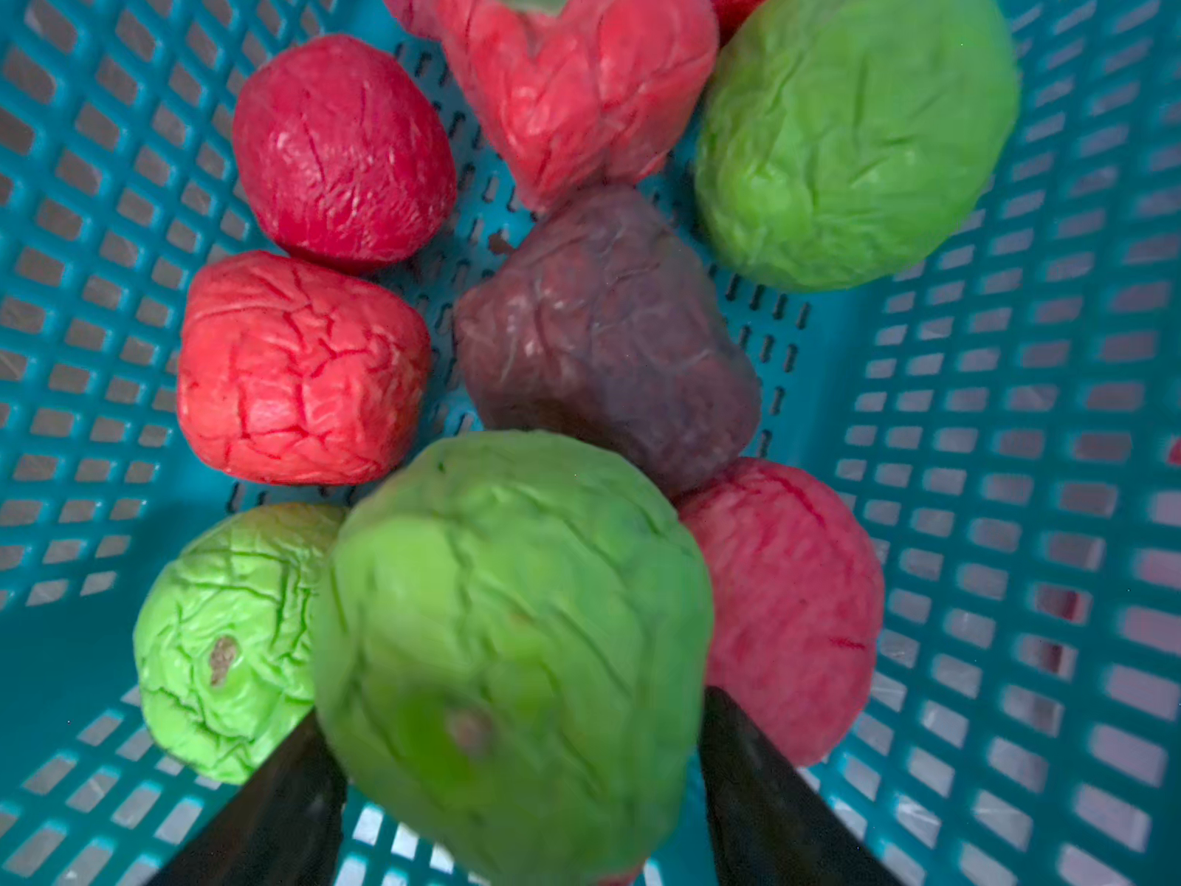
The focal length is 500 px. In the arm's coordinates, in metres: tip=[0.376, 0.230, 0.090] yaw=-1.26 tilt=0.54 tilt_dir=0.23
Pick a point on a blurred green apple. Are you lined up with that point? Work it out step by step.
Blurred green apple: at (505, 636)
Where the gripper would land: (528, 718)
Offset right in the image ≈ -0.004 m
Offset up in the image ≈ 0.024 m
Image right, in the arm's axes = (cos(yaw), sin(yaw)) = (cos(-1.26), sin(-1.26)) = (0.306, -0.952)
Image up, in the arm's axes = (-sin(yaw), cos(yaw)) = (0.952, 0.306)
Move = offset right × image right + offset up × image up = -0.004 × (0.306, -0.952) + 0.024 × (0.952, 0.306) = (0.022, 0.011) m
Target = tip + move = (0.376, 0.230) + (0.022, 0.011) = (0.398, 0.241) m
Length of the move = √(0.022² + 0.011²) = 0.025 m
Lined up (within 0.02 m)? 0.025 ≥ 0.02, so no
